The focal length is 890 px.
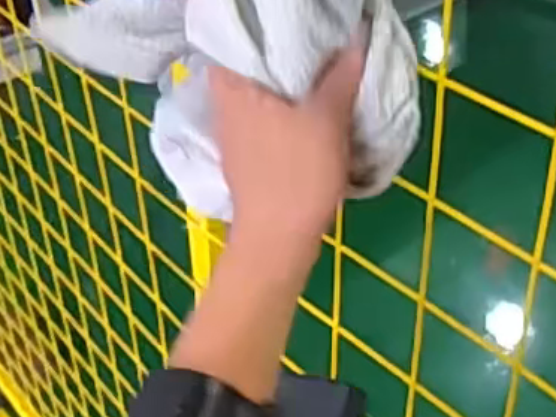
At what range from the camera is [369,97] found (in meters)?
0.416

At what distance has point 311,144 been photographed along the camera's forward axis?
0.393 m

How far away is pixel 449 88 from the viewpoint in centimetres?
42.1

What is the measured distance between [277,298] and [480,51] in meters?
2.503

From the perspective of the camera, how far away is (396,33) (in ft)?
1.377

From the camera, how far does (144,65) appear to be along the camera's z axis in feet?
1.612

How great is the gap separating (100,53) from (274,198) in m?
0.171

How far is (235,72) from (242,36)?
0.055 ft

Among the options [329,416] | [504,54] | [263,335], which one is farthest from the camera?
[504,54]

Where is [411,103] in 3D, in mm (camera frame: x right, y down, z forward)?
(64, -50, 421)

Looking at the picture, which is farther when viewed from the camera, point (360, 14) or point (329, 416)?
point (360, 14)

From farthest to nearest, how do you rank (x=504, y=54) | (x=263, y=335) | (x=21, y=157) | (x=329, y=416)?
(x=504, y=54) → (x=21, y=157) → (x=263, y=335) → (x=329, y=416)

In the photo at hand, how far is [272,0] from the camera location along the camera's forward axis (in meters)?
0.393

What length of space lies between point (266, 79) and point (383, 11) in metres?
0.065

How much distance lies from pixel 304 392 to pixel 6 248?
98.4 centimetres

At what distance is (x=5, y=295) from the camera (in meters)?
1.370

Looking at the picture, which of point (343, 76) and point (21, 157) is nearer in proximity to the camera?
point (343, 76)

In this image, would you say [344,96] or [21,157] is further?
[21,157]

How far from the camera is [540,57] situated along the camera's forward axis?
2.758 m

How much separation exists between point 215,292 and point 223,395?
1.79 inches

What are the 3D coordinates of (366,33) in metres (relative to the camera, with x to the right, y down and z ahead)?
(0.042, -0.082, 0.416)

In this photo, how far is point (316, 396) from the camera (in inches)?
13.50

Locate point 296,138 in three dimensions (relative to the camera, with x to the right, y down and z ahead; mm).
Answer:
(8, -31, 393)
